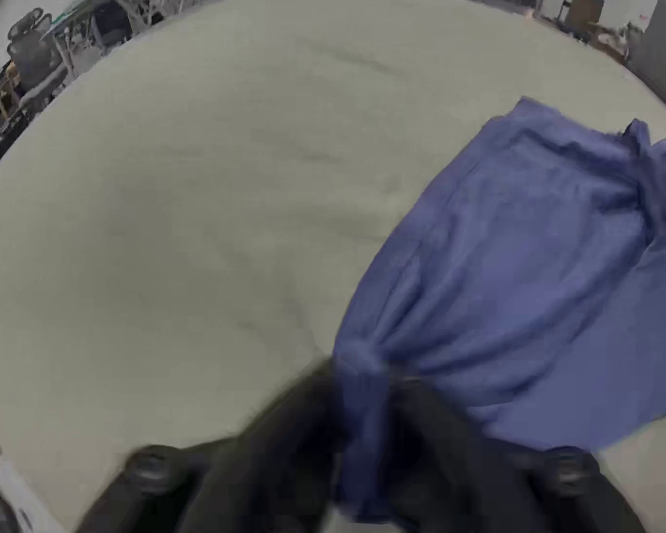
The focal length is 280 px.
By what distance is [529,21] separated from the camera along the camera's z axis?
1.794 ft

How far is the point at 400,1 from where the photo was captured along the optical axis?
1.522ft

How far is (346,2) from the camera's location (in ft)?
1.46

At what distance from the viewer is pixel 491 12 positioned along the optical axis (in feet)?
1.66
